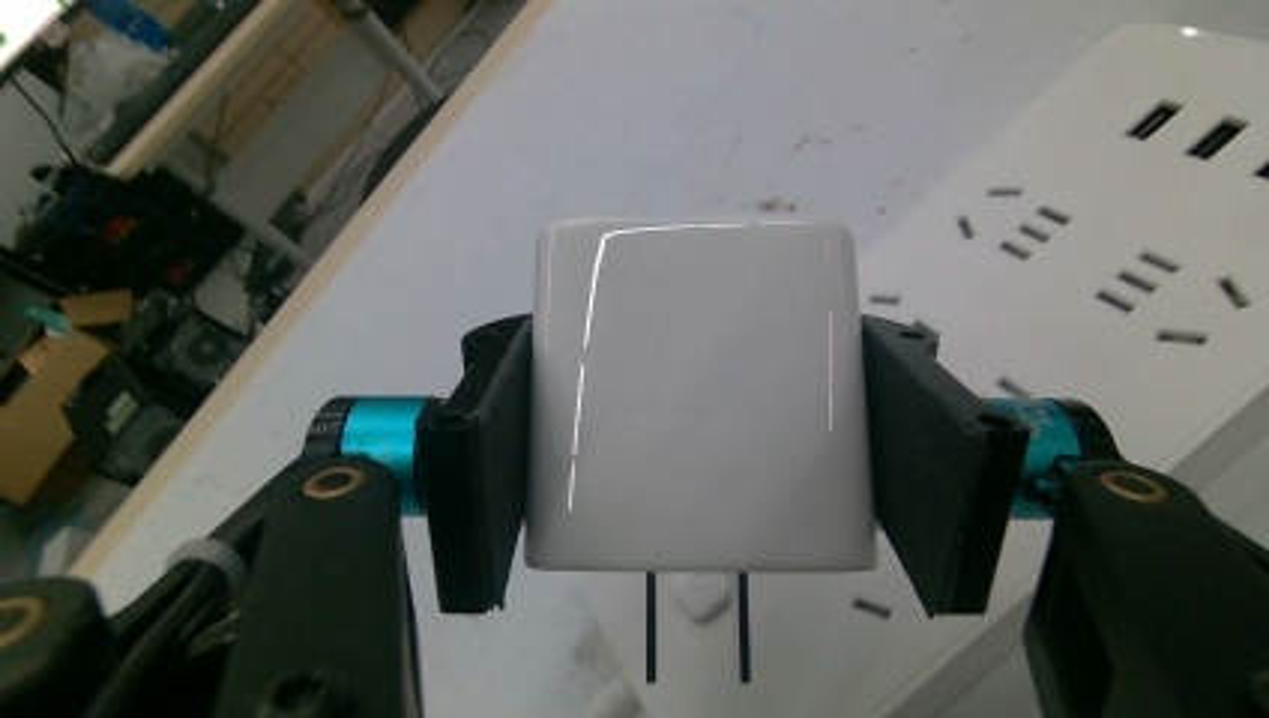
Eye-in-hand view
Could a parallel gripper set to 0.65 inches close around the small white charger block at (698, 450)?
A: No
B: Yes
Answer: A
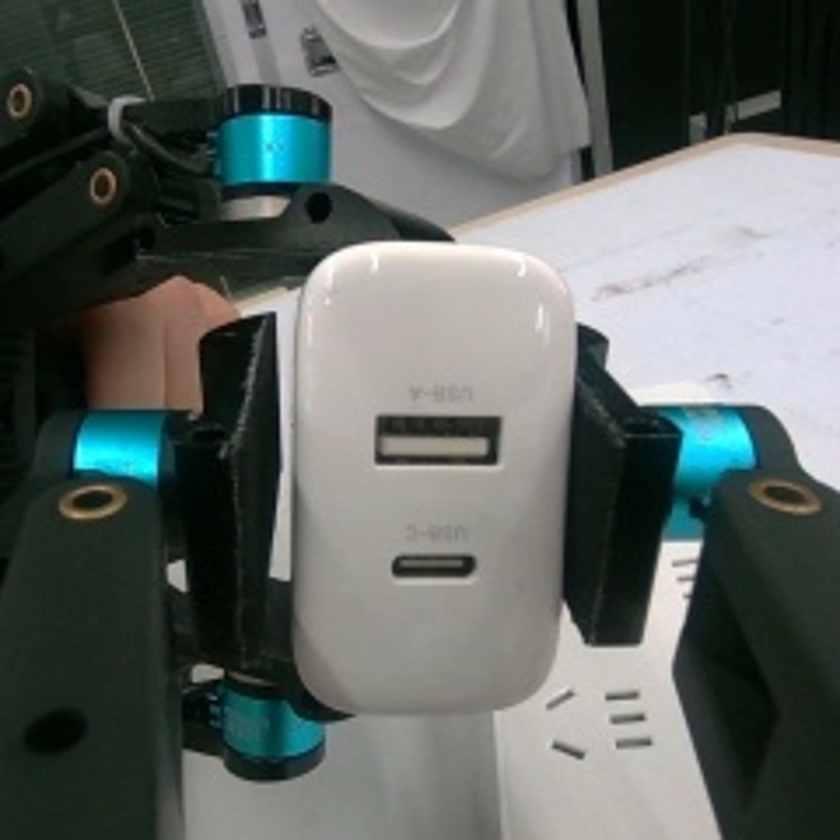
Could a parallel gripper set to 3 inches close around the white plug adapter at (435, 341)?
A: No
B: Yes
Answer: B
